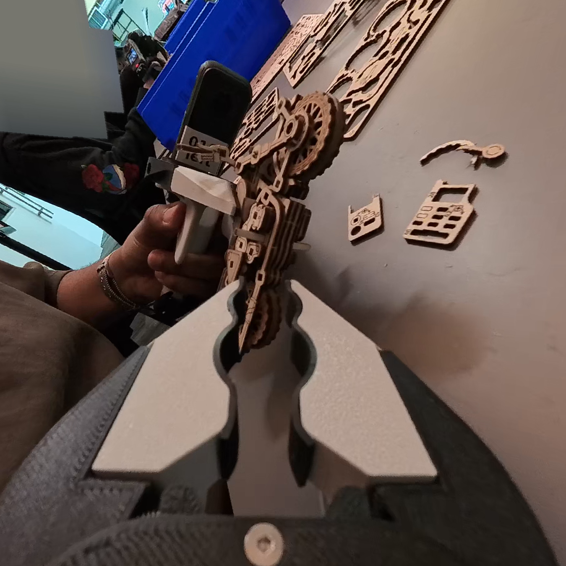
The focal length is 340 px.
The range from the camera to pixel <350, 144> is 11 inches.
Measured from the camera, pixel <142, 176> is 43 inches away.
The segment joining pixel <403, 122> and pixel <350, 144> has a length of 2 inches.
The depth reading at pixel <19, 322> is 9 inches.
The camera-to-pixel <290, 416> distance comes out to 7 inches.
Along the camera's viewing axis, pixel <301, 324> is 4 inches out.
